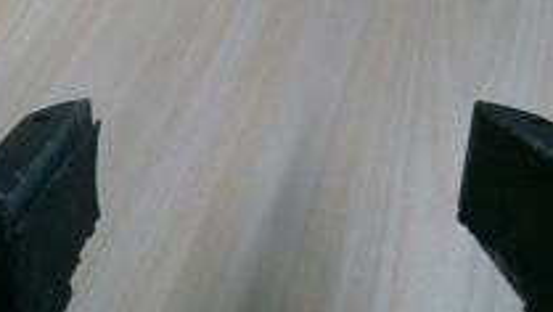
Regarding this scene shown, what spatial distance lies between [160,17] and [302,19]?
0.047m

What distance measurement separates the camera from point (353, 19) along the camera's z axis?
191 millimetres

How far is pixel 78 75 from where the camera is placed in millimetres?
164

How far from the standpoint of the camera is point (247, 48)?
0.179 m

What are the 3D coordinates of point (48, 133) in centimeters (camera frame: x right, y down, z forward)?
(-3.3, -0.3, 8.0)

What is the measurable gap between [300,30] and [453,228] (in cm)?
7.6

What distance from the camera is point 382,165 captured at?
0.168 meters

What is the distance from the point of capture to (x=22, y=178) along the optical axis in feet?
0.227

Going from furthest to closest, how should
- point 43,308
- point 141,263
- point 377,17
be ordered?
point 377,17
point 141,263
point 43,308

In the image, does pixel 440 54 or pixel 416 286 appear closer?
pixel 416 286

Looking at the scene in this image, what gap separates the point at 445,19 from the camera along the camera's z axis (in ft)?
0.650

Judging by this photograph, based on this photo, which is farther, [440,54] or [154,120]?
[440,54]

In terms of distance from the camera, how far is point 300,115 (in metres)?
0.171

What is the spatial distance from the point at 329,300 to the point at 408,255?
2.5cm

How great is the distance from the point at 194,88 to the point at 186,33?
0.069 feet

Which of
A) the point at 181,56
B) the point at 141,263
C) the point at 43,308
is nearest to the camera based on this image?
the point at 43,308

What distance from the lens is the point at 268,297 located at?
0.145 m

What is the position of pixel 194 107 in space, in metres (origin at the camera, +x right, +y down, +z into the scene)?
(-0.024, -0.014, 0.166)

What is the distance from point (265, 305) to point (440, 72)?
3.71 inches

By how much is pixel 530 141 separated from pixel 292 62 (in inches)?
4.01

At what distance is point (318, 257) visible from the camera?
0.499 ft

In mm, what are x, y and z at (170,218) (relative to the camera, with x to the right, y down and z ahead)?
(-28, 16, 150)

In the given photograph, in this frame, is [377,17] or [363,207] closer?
[363,207]
